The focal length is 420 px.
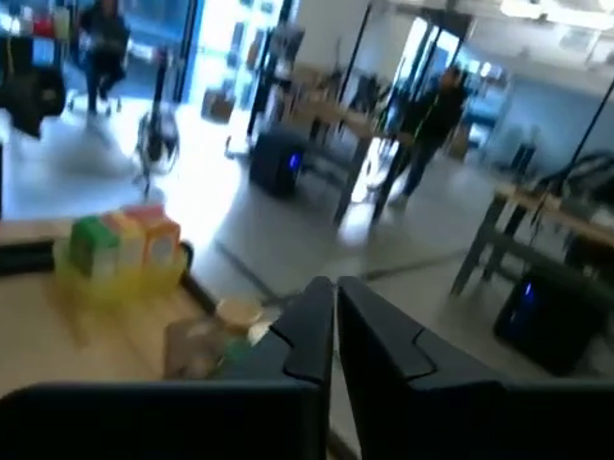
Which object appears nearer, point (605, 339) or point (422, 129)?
point (605, 339)

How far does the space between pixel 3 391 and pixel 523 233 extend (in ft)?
10.24

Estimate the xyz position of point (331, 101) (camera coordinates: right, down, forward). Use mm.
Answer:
(241, -1243, 4003)

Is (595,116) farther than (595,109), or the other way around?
(595,109)

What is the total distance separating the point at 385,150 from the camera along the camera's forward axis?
3.94m

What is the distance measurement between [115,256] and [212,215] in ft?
8.33

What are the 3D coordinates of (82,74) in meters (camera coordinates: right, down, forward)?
(-2.152, -1.489, 3.929)

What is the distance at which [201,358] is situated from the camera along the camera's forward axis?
524mm

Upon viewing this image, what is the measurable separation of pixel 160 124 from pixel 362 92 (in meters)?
2.03

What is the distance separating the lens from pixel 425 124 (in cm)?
403.4

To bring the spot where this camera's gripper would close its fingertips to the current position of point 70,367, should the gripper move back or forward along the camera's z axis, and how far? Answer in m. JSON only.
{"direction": "forward", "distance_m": 0.422}

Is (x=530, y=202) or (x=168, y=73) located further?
(x=168, y=73)

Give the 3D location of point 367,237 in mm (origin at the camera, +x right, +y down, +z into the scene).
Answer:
(522, 61, 3566)

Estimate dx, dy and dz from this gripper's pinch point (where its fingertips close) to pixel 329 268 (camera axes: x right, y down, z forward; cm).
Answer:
(14.3, 25.0, 274.3)

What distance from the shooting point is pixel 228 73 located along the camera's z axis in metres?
4.65

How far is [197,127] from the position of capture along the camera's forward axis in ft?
16.19

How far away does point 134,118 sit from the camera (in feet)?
14.46

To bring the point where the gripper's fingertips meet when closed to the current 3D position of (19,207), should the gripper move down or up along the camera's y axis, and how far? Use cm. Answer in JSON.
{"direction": "up", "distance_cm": 14.5}

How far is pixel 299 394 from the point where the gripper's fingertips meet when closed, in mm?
76

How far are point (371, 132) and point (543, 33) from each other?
2.22 metres

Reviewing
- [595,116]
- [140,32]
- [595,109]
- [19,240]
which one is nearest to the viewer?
[19,240]

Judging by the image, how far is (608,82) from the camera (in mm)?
3808

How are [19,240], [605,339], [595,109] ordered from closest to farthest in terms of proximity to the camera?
[19,240]
[605,339]
[595,109]

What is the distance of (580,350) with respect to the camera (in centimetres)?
233.5

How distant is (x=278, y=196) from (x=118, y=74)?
1974 millimetres

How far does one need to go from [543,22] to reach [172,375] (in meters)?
4.87

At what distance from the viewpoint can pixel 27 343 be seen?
0.55 meters
